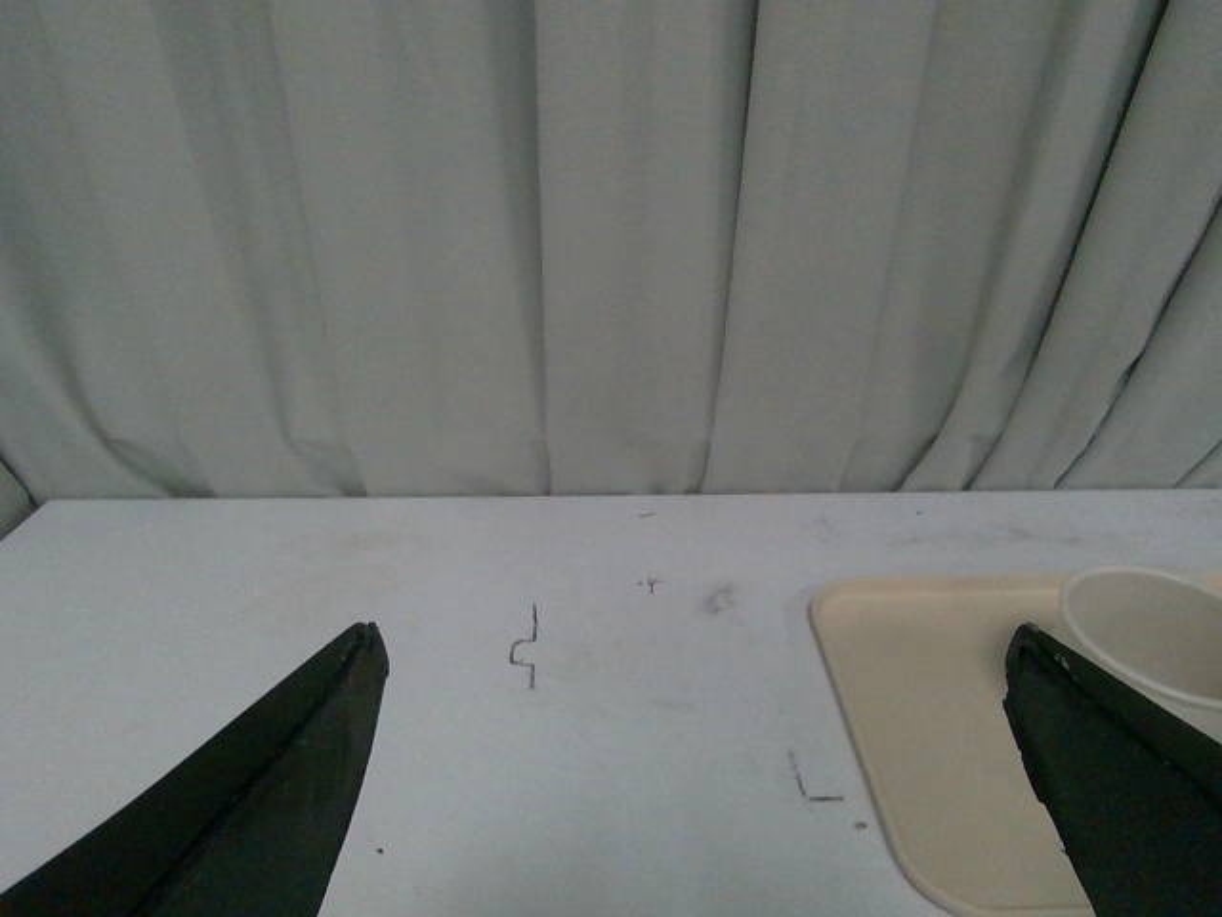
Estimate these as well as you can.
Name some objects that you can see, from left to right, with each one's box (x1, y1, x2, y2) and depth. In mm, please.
1. gray curtain: [0, 0, 1222, 501], 472 mm
2. white bowl: [1054, 567, 1222, 741], 390 mm

